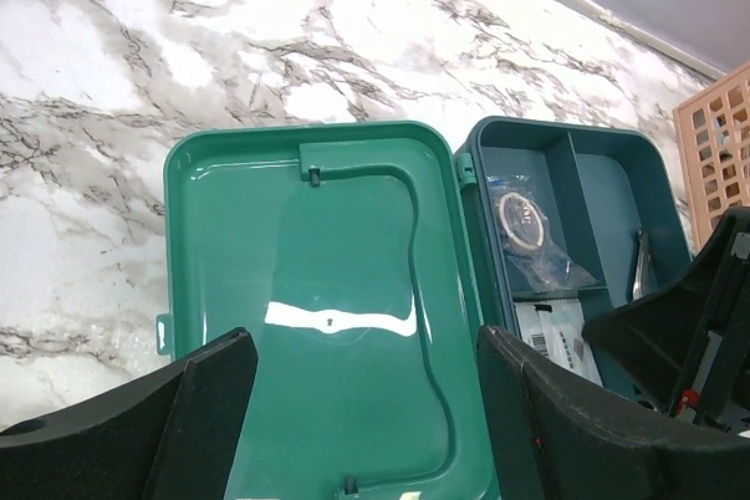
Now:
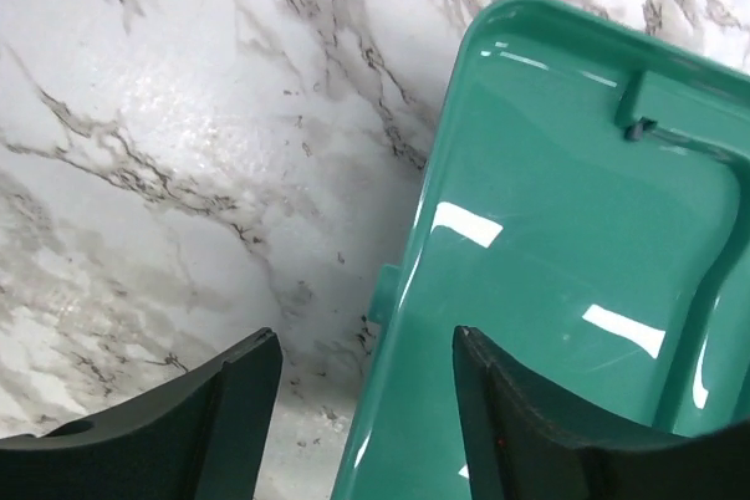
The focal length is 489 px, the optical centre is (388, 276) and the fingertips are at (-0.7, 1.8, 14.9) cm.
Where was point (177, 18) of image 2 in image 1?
[8, 235]
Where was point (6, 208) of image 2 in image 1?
out of view
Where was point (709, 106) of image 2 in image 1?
[352, 146]
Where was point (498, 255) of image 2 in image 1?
[258, 290]
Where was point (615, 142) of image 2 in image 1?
[308, 190]
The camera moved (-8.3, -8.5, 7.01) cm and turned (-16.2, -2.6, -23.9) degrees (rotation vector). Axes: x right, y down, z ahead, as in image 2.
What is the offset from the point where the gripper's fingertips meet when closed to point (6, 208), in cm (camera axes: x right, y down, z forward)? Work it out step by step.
In image 1: out of view, so can't triangulate
Estimated depth ≈ 18.8 cm
Right of the camera ≈ -14.9 cm
Down from the camera ≈ -2.7 cm
Offset = (right, down, depth) - fingertips = (-14.9, -2.7, 18.8) - (-0.7, 1.8, 14.9) = (-14.2, -4.5, 3.9) cm
Between the fingers? no
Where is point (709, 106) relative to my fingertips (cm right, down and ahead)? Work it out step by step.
In image 1: (352, 146)
Lens distortion: small
Without the rotation = (352, 146) rotated by (16.2, 2.6, 23.9) degrees = (465, -14)
Disparity in x = 465 - 709 = -244 px
Pixels from centre = 465 - 388 = 77 px
Depth = (focal length · move right - pixels from centre · move ahead) / disparity = (489 · (-8.3) - 77 · 7.01) / (-244) = (-4058.7 - 539.77) / (-244) = -4598.47 / (-244) = 18.8 cm
Right of the camera ≈ 12.5 cm
Down from the camera ≈ -6.7 cm
Offset = (right, down, depth) - fingertips = (12.5, -6.7, 18.8) - (-0.7, 1.8, 14.9) = (13.2, -8.5, 3.9) cm
Between the fingers? no
